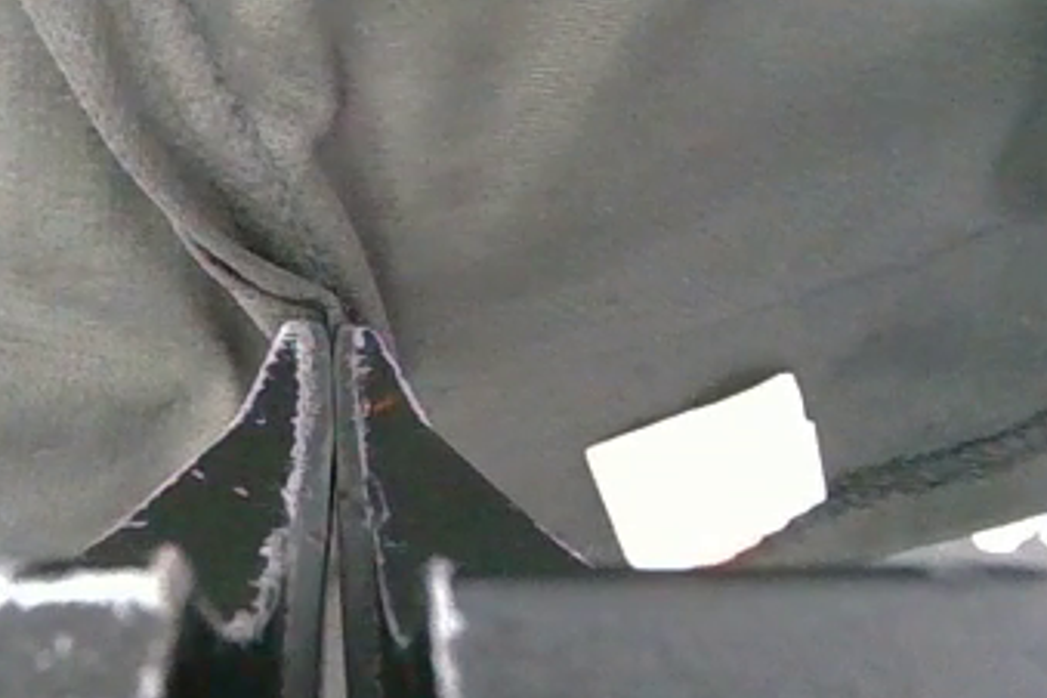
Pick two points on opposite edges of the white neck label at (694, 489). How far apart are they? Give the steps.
True span: about 3.2 cm
Edges: (611, 521), (816, 443)
Span in pixels = sqrt((816 - 611)^2 + (521 - 443)^2) = 219 px
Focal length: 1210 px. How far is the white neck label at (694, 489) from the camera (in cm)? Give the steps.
Distance = focal length * true span / span in pixels = 1210 * 3.2 / 219 = 17.7 cm
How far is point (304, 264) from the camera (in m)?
0.153
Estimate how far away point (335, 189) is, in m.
0.151
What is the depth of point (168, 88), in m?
0.143
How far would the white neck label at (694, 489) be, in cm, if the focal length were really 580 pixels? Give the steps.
Distance = focal length * true span / span in pixels = 580 * 3.2 / 219 = 8.5 cm
